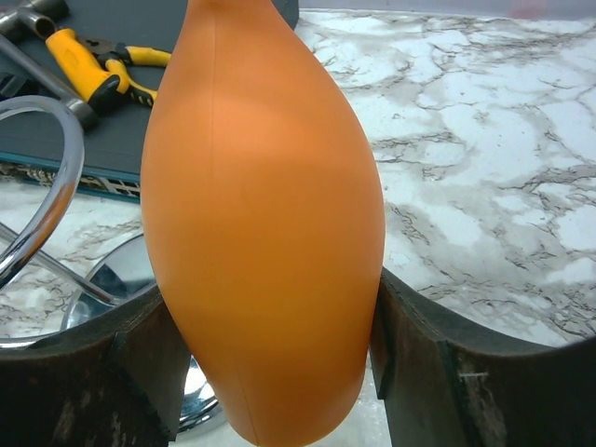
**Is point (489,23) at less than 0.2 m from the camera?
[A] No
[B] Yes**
[A]

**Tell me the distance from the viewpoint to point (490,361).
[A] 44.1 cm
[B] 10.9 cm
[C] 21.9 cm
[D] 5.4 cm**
[D]

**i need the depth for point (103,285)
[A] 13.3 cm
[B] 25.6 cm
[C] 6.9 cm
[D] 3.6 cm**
[B]

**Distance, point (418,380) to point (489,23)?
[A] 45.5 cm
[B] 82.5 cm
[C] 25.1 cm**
[A]

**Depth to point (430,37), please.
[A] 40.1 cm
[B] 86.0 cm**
[A]

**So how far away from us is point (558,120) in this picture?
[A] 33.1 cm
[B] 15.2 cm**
[A]

